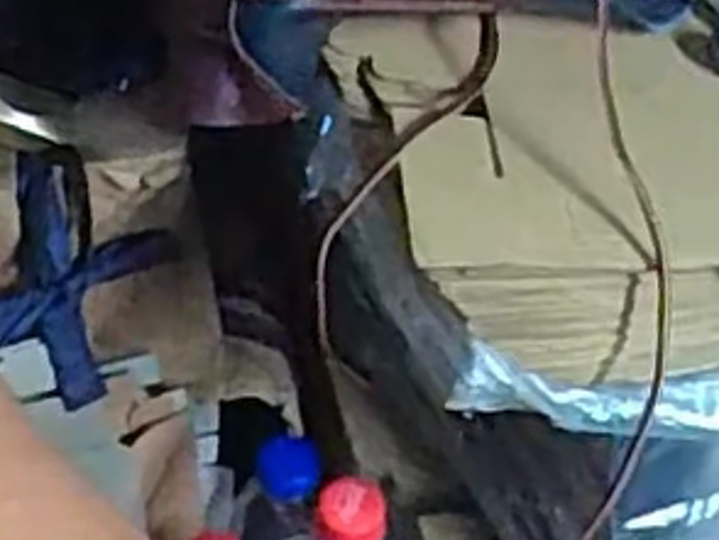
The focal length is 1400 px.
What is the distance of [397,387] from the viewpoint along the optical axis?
28.74 inches

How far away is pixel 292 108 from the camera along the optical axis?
21.40 inches

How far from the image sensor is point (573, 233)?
51.3 centimetres

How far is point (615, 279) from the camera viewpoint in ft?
1.674

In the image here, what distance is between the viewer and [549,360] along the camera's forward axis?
51.3 cm

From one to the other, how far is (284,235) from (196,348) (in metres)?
0.085

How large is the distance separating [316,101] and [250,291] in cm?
22.8

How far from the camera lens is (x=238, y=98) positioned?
0.542 metres

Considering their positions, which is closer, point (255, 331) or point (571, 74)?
point (571, 74)

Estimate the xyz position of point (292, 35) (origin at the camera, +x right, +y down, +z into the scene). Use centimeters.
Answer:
(-2.8, -9.6, 56.9)

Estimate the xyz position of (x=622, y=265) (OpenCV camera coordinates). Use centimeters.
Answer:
(9.6, -0.2, 51.0)

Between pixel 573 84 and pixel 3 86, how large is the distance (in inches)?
10.34

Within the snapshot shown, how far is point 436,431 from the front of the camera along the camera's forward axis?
726mm

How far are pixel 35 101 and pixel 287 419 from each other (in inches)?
8.98

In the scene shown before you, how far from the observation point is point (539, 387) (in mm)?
506

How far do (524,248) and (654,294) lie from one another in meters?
0.052

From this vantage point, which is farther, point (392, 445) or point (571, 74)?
point (392, 445)

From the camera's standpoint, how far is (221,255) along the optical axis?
78.7 centimetres

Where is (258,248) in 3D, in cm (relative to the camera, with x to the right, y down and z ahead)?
(-5.6, -1.3, 78.0)

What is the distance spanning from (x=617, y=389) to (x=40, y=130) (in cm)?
29.4
